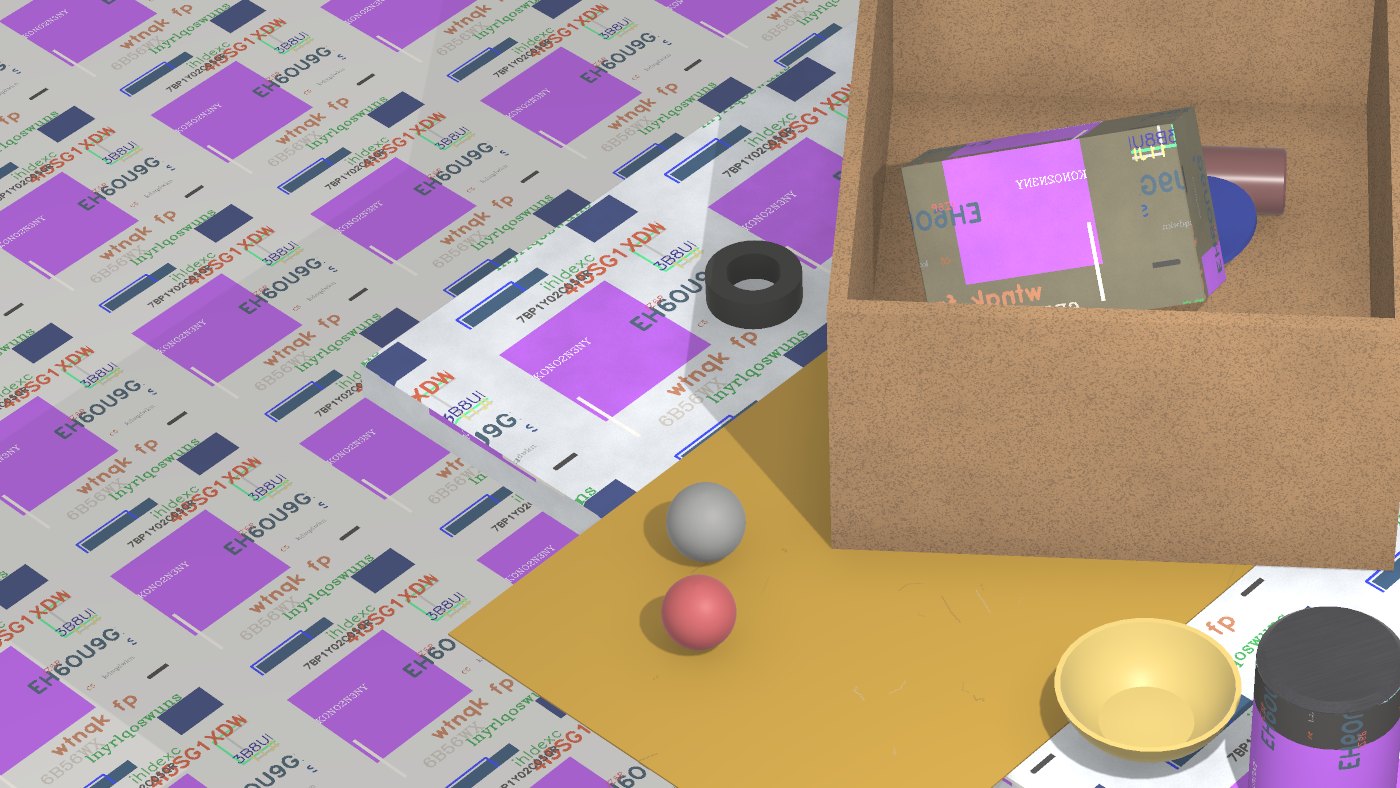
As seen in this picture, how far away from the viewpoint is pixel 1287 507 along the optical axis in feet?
8.344

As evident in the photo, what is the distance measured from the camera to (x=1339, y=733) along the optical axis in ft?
7.730

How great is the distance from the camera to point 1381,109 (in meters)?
2.676

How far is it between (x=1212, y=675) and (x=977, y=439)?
175 mm

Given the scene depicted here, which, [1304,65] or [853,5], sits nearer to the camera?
[1304,65]

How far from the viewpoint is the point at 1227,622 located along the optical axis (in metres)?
2.544

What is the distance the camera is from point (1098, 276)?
2605 millimetres

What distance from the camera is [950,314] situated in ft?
8.119

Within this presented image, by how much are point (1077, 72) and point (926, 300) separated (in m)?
0.278

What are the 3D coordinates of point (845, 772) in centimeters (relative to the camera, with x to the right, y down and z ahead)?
(7.5, 19.4, 247.2)

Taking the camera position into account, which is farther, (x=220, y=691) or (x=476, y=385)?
(x=220, y=691)

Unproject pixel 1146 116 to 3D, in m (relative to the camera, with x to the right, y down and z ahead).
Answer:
(0.243, -0.151, 2.629)

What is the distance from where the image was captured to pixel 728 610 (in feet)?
8.270

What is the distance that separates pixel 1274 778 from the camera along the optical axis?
239.6 cm

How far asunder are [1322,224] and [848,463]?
38.3 cm

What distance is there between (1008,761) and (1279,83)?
21.99 inches
